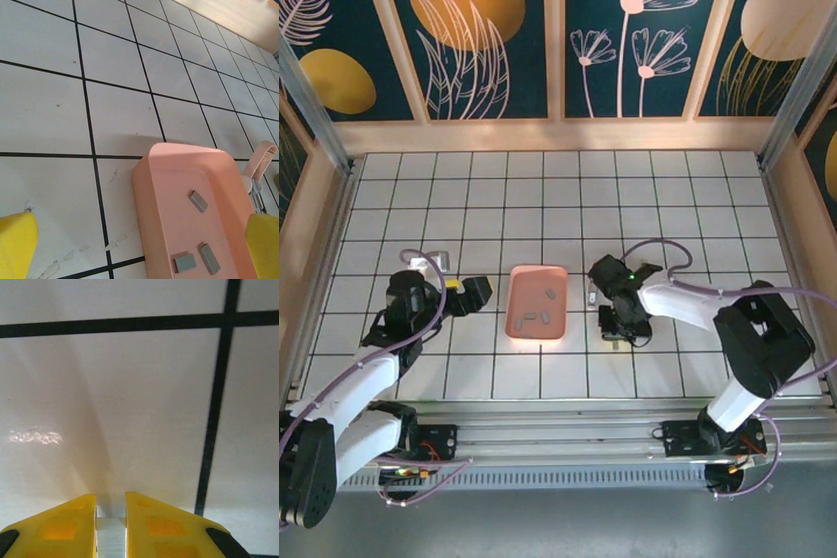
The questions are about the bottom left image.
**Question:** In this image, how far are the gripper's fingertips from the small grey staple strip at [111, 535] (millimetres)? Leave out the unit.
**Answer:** 19

